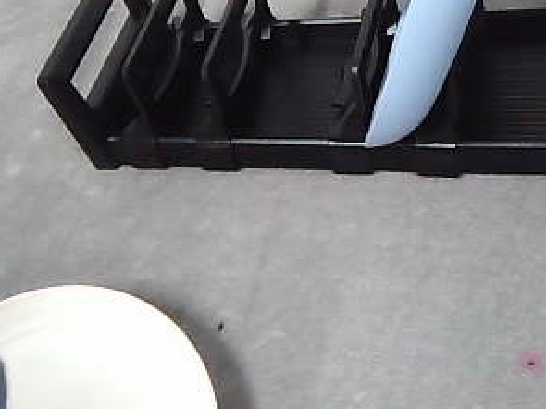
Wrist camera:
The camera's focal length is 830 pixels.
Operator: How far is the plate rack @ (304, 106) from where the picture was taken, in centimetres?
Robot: roughly 50.9 centimeters
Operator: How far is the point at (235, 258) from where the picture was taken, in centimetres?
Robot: roughly 46.5 centimeters
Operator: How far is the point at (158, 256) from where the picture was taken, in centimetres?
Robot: roughly 48.1 centimeters
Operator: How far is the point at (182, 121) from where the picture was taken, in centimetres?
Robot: roughly 52.2 centimeters
